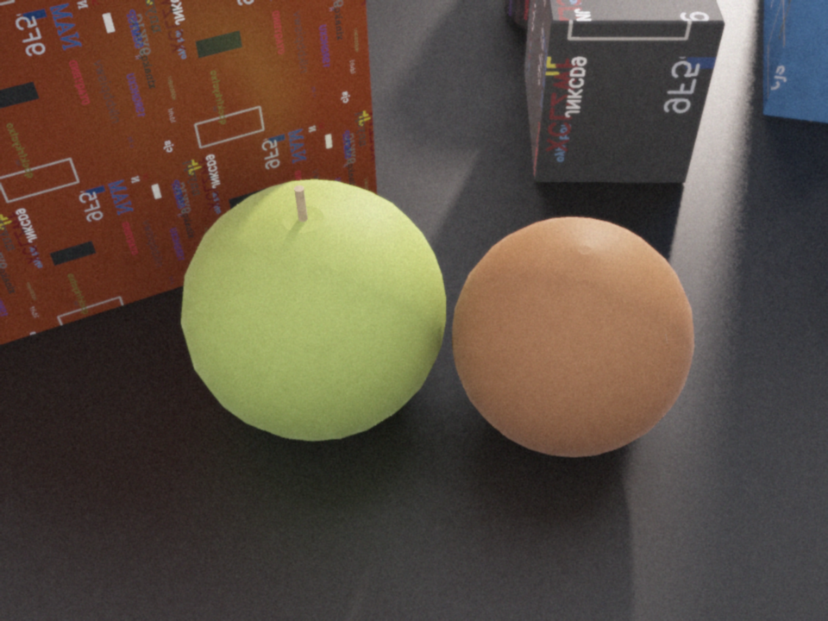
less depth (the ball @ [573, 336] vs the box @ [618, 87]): The ball.
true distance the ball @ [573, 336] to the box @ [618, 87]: 0.135m.
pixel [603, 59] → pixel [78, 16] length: 0.171m.
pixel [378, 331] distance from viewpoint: 0.236m.
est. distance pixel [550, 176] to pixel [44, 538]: 0.217m.
